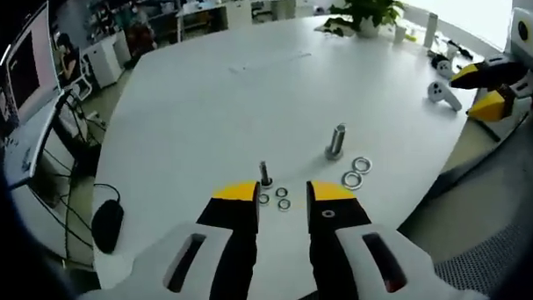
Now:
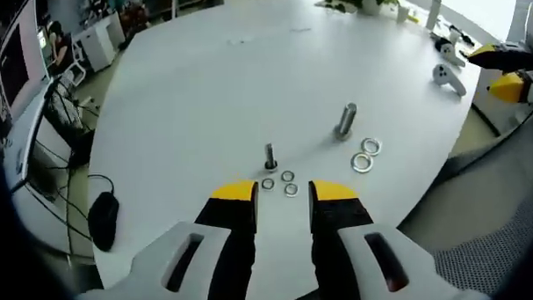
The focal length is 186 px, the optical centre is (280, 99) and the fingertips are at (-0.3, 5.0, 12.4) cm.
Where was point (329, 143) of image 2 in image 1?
[322, 162]
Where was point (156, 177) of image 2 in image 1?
[159, 188]
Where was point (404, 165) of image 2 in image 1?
[394, 182]
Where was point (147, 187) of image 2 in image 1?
[151, 197]
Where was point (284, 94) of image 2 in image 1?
[282, 117]
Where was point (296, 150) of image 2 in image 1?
[290, 168]
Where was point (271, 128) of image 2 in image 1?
[267, 149]
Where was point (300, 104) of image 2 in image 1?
[296, 126]
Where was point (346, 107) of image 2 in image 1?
[335, 129]
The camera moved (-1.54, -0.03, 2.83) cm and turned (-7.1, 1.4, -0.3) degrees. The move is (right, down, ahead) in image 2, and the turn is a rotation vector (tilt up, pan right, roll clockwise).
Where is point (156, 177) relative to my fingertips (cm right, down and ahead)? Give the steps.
In image 1: (159, 188)
Lens distortion: too large to triangulate
Estimated depth ≈ 23.6 cm
Right of the camera ≈ -20.4 cm
Down from the camera ≈ 12.8 cm
Offset = (right, down, depth) − fingertips = (-20.4, 12.8, 23.6) − (-0.3, 5.0, 12.4) = (-20.1, 7.8, 11.2) cm
Between the fingers? no
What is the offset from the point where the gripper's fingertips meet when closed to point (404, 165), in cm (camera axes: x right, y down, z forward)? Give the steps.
In image 1: (394, 182)
Lens distortion: too large to triangulate
Estimated depth ≈ 24.4 cm
Right of the camera ≈ 20.5 cm
Down from the camera ≈ 11.0 cm
Offset = (right, down, depth) − fingertips = (20.5, 11.0, 24.4) − (-0.3, 5.0, 12.4) = (20.8, 6.0, 12.0) cm
Between the fingers? no
